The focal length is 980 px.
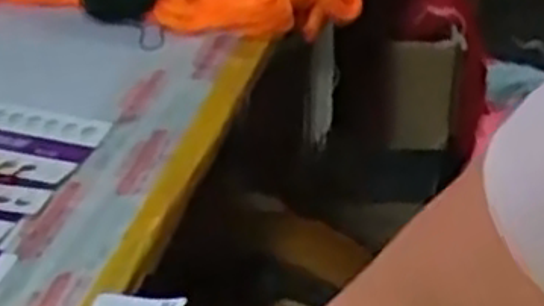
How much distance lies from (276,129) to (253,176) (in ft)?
0.183

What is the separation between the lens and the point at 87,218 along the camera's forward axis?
57.8cm

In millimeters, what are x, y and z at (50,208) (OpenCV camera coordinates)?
(-130, 32, 581)

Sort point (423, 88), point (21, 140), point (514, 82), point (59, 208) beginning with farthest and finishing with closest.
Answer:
1. point (514, 82)
2. point (423, 88)
3. point (21, 140)
4. point (59, 208)

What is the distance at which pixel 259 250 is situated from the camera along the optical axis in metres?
0.915

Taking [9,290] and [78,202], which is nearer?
[9,290]

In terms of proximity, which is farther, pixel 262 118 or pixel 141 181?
pixel 262 118

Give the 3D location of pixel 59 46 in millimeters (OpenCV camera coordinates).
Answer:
(-163, -82, 751)

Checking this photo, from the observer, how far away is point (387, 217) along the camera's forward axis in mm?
1345

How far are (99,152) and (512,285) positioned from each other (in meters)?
0.394

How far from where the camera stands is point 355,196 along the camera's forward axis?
1291 mm

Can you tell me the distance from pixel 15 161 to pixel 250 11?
9.74 inches

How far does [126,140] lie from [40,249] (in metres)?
0.126

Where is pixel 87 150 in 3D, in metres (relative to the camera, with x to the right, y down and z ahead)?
(-0.121, -0.002, 0.644)

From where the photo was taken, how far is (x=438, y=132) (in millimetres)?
1322

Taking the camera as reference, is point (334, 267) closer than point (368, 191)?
Yes

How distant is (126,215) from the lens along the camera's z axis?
58.3cm

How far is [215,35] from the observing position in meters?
0.785

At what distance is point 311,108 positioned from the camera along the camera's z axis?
38.98 inches

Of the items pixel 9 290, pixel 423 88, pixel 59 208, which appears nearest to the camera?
pixel 9 290

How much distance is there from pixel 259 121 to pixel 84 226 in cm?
35.8

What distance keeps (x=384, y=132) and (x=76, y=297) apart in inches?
30.43

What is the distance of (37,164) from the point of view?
617 mm
